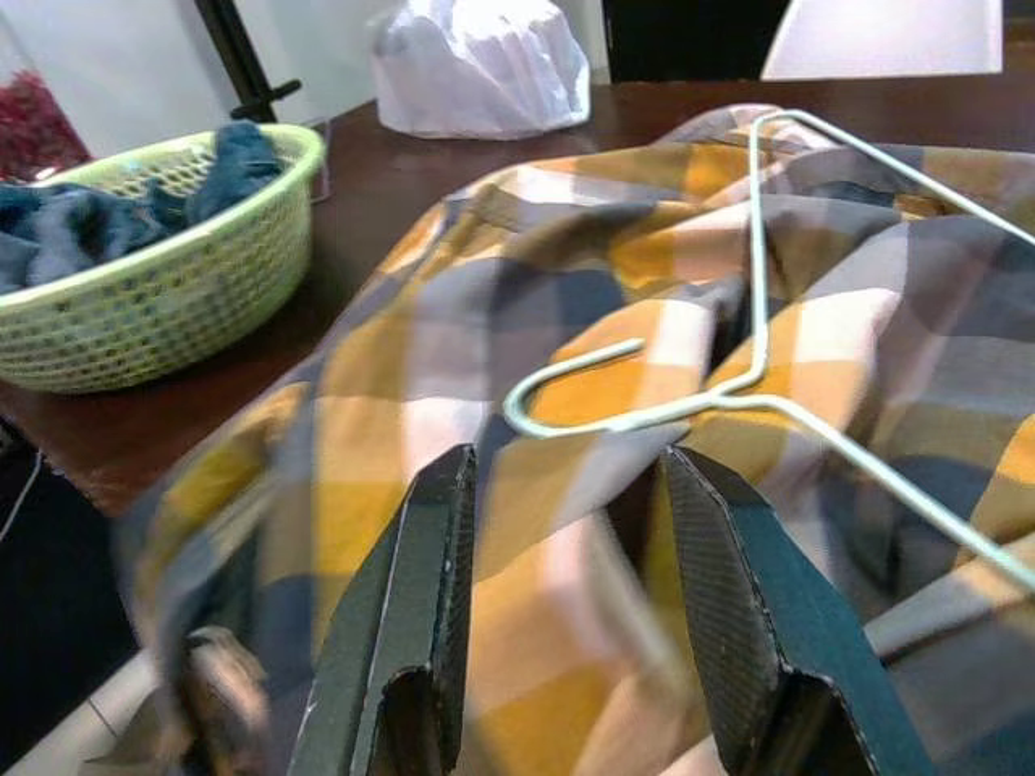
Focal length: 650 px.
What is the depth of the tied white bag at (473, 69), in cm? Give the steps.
True size ≈ 21.7 cm
Edges: (372, 69), (587, 69)
Apparent size = 587 − 372 = 215 px
Distance from the camera = focal length × true size ÷ apparent size = 650 × 21.7 ÷ 215 = 65.6 cm
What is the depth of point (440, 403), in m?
0.211
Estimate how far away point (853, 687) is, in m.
0.063
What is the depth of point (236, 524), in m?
0.203
